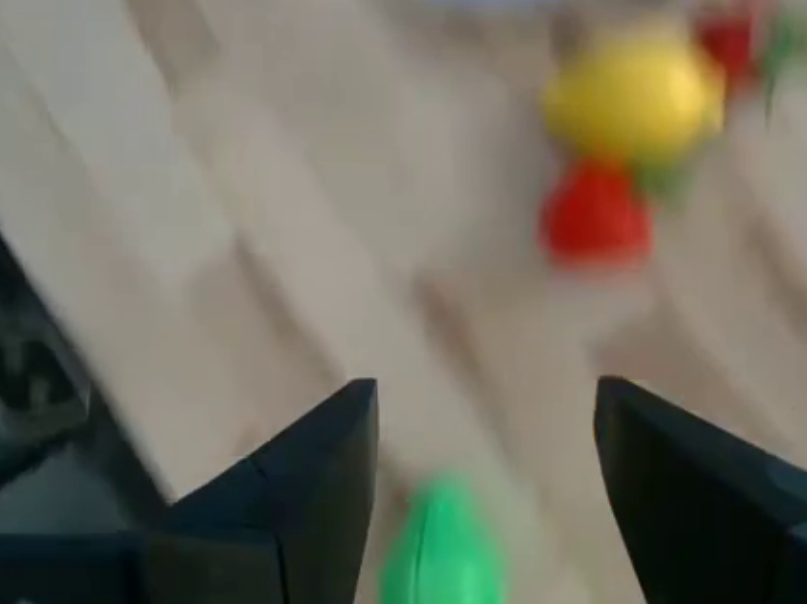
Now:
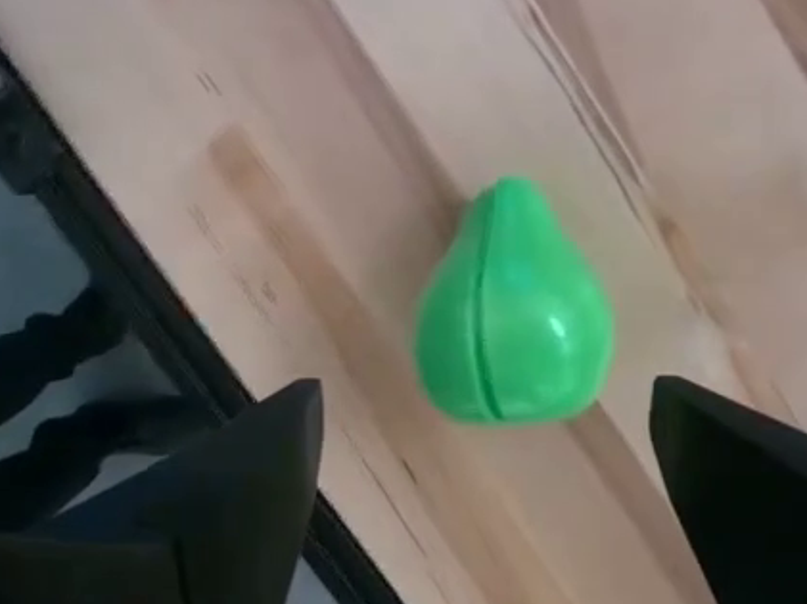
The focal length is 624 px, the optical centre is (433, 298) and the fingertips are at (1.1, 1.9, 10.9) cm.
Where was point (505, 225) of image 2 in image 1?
[438, 523]
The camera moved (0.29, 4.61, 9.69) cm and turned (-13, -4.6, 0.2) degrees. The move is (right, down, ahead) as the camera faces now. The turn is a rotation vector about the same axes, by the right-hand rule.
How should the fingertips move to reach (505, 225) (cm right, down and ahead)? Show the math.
Same point in image 1: (438, 523)
Lens distortion: small
With the camera's turn undone = (438, 523) rotated by (13, 4.6, -0.2) degrees = (487, 373)
Shift in y = 373 - 225 = 148 px
Pixels from centre = 373 - 298 = 75 px
Depth = (focal length * move down - pixels from centre * move ahead) / shift = (624 * 4.61 - 75 * 9.69) / 148 = (2876.64 - 726.75) / 148 = 2149.89 / 148 = 14.5 cm
Right of the camera = (x - centre x) * depth / focal length = (505 - 433) * 14.5 / 624 = 1.7 cm
Down from the camera = (y - centre y) * depth / focal length = (225 - 298) * 14.5 / 624 = -1.7 cm
Offset = (right, down, depth) - fingertips = (1.7, -1.7, 14.5) - (1.1, 1.9, 10.9) = (0.6, -3.6, 3.6) cm
If I closed now, would that point be between the fingertips? no
